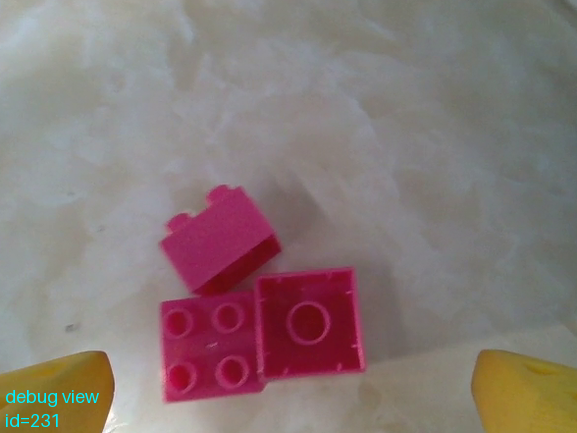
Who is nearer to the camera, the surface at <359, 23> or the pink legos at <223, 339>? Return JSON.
{"result": "pink legos at <223, 339>"}
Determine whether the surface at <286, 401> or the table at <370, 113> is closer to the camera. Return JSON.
{"result": "surface at <286, 401>"}
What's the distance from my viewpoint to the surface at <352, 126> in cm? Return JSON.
{"result_cm": 15.8}
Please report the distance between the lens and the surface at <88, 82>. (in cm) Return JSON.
{"result_cm": 17.2}
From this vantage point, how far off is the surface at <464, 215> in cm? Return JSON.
{"result_cm": 14.6}
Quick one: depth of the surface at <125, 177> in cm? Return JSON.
{"result_cm": 15.9}
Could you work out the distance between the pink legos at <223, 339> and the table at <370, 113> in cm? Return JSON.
{"result_cm": 10.5}
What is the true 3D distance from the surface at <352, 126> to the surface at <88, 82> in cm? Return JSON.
{"result_cm": 11.7}
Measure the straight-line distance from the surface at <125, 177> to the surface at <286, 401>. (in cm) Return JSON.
{"result_cm": 10.7}
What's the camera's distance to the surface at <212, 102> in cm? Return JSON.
{"result_cm": 16.5}
